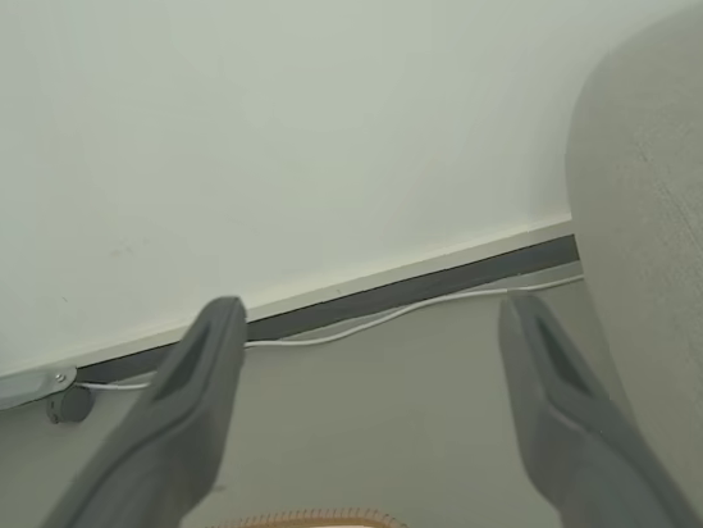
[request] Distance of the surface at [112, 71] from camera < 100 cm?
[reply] yes
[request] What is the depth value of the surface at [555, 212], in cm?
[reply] The surface at [555, 212] sits about 79.2 cm away.
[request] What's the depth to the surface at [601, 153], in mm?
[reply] Roughly 446 mm from the viewpoint.
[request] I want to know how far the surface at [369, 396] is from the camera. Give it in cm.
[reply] 79.5 cm, roughly.
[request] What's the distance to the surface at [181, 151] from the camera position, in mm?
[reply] Maybe 762 mm.
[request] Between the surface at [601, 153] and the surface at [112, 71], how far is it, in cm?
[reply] Around 52.6 cm, point to point.
